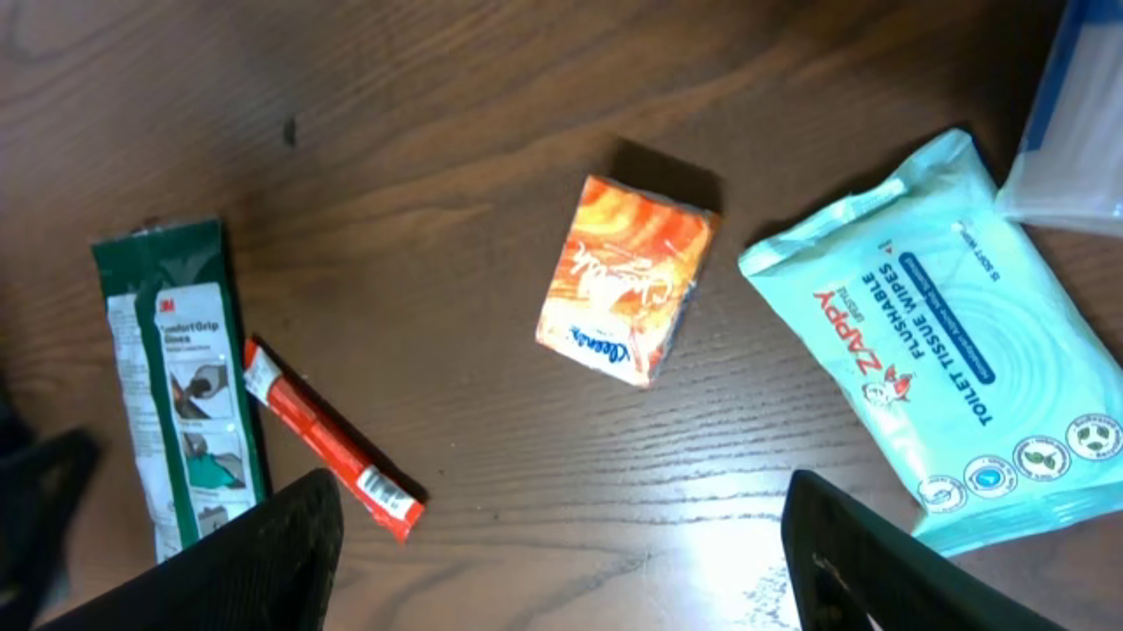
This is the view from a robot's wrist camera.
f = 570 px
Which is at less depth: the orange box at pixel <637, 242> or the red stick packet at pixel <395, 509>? The nearer one is the orange box.
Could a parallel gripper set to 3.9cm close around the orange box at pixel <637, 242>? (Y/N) N
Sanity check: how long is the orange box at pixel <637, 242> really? Looks like 7.3cm.
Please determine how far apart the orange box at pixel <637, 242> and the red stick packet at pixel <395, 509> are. ~21.1cm
